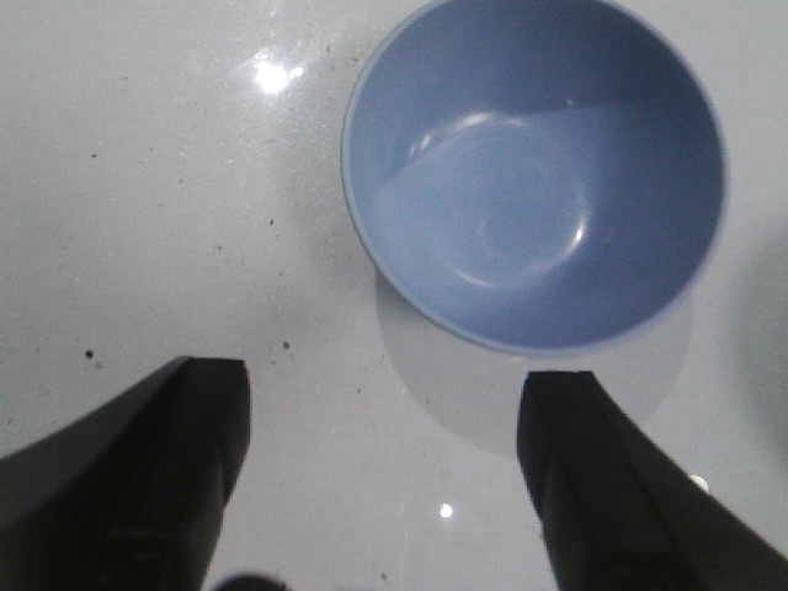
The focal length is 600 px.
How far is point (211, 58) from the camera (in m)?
0.272
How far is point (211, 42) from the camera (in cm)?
27.4
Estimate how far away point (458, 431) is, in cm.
24.3
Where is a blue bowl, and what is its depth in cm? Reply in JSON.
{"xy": [532, 150], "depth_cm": 26.3}
